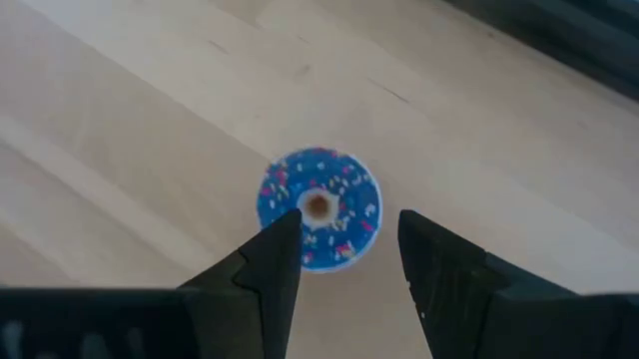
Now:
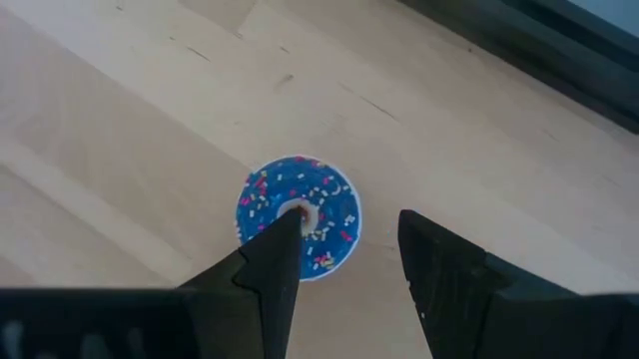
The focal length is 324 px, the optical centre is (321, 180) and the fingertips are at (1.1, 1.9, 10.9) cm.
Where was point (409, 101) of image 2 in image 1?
[428, 88]
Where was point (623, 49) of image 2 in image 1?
out of view
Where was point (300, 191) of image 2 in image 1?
[319, 181]
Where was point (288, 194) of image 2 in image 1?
[307, 185]
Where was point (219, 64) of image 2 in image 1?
[238, 56]
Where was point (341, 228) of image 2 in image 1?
[362, 218]
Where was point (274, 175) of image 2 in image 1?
[293, 165]
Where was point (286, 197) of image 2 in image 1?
[305, 188]
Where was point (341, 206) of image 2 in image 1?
[362, 196]
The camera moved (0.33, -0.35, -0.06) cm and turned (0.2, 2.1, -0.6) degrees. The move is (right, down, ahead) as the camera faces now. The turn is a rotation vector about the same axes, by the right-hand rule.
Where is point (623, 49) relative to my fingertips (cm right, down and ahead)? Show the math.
In image 1: out of view, so can't triangulate
Estimated depth ≈ 12.4 cm
Right of the camera ≈ 11.7 cm
Down from the camera ≈ -5.1 cm
From the fingertips = (right, down, depth) - fingertips = (11.7, -5.1, 12.4) - (1.1, 1.9, 10.9) = (10.6, -7.0, 1.5) cm
Between the fingers? no
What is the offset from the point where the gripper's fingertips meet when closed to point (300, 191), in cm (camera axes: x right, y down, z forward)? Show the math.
In image 1: (319, 181)
Lens distortion: small
With the camera's turn undone = (319, 181) rotated by (-0.2, -2.1, 0.6) degrees = (307, 182)
Shift in y = 182 - 191 = -9 px, too small to triangulate
Estimated depth ≈ 12.2 cm
Right of the camera = (x - centre x) · depth / focal length = (300 - 321) · 12.2 / 324 = -0.8 cm
Down from the camera = (y - centre y) · depth / focal length = (191 - 180) · 12.2 / 324 = 0.4 cm
From the fingertips = (right, down, depth) - fingertips = (-0.8, 0.4, 12.2) - (1.1, 1.9, 10.9) = (-1.9, -1.5, 1.3) cm
Between the fingers? no
